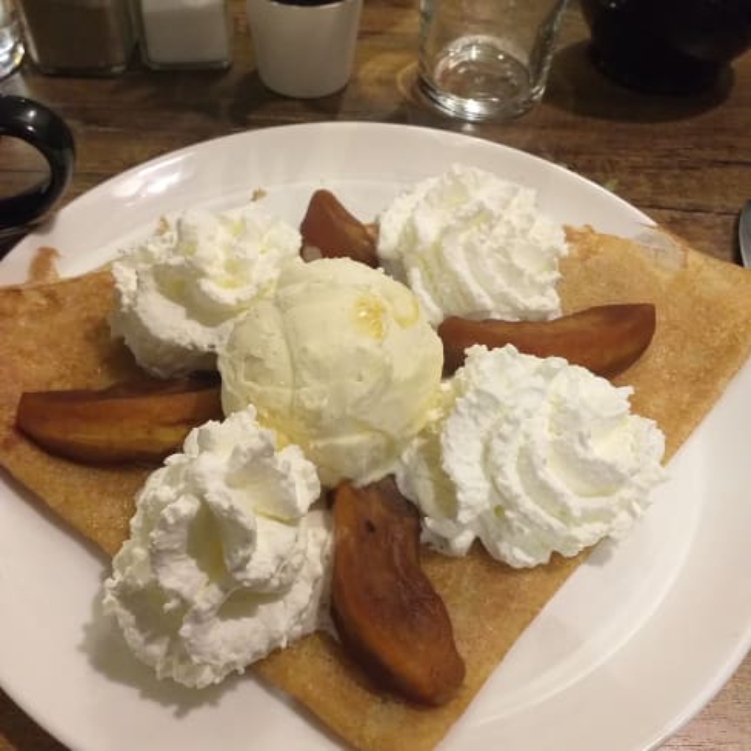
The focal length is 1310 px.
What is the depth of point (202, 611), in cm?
33.4
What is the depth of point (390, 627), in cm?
34.9
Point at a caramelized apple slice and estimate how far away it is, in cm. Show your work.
Pixel: (390, 596)
Opposite edges: (348, 483), (427, 704)
Size in pixels = √((427 - 348)² + (704 - 483)²) = 235 px
Actual size ≈ 6.3 cm
Depth = focal length × actual size / size in pixels = 1310 × 6.3 / 235 = 35.1 cm
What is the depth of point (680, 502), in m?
0.40
